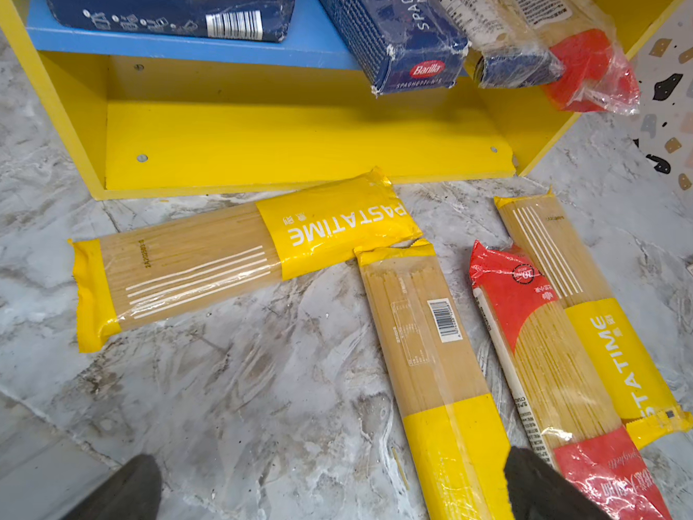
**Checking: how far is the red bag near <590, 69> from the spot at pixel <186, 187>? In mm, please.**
362 millimetres.

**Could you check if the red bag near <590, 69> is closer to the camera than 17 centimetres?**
No.

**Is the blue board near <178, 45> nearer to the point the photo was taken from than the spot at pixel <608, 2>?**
Yes.

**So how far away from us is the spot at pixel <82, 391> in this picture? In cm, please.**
24.3 centimetres.

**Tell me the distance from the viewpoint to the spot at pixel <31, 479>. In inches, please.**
8.4 inches.

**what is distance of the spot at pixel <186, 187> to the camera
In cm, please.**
33.8 centimetres.

